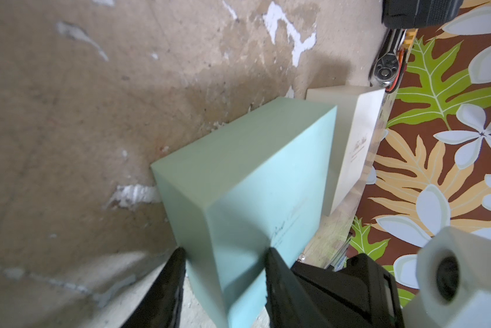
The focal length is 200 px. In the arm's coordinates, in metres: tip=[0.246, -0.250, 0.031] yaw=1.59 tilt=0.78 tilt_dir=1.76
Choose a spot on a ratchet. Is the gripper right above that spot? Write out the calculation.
Ratchet: at (386, 67)
Spot straight below the gripper: (227, 260)
Offset right in the picture ~ 0.293 m
Offset up in the picture ~ 0.084 m
Picture right, in the arm's axes = (cos(yaw), sin(yaw)) = (cos(1.59), sin(1.59)) = (-0.019, 1.000)
Picture up, in the arm's axes = (-sin(yaw), cos(yaw)) = (-1.000, -0.019)
Move = offset right * picture right + offset up * picture up = 0.293 * (-0.019, 1.000) + 0.084 * (-1.000, -0.019) = (-0.090, 0.291) m
New position = tip + move = (0.246, -0.250) + (-0.090, 0.291) = (0.156, 0.041) m
Length of the move = sqrt((-0.090)**2 + 0.291**2) = 0.305 m
Lined up (within 0.02 m)? 0.305 >= 0.02, so no
